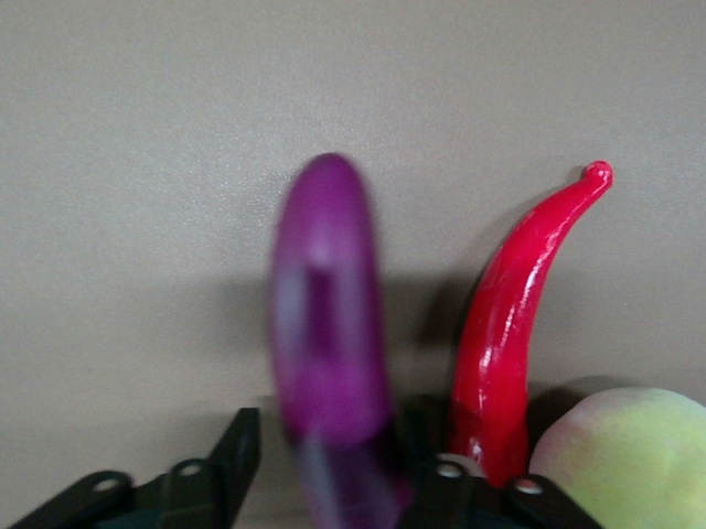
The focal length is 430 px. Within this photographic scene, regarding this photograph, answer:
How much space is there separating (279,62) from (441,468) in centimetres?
15.4

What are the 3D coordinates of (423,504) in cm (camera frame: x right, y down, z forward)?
(1.5, 5.3, 9.6)

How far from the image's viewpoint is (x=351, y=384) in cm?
13.1

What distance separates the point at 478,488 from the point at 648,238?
0.441 feet

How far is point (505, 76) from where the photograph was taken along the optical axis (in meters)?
0.173

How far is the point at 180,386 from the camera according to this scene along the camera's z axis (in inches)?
6.76

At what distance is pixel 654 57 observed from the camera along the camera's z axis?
176 millimetres

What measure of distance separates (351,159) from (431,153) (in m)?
0.032

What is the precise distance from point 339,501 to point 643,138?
0.608 feet

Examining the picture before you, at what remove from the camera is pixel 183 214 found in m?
0.168

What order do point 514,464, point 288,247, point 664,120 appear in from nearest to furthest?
point 288,247
point 514,464
point 664,120

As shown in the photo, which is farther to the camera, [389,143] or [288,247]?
[389,143]

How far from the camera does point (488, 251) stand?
0.174 metres

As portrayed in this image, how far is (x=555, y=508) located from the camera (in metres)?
0.097

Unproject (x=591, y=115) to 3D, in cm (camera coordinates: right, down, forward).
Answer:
(9.8, -6.4, 17.6)

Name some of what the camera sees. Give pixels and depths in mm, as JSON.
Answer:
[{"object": "long glossy purple eggplant", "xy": [331, 343], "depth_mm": 129}]

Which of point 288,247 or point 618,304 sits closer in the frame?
point 288,247

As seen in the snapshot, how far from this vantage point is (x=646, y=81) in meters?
0.176
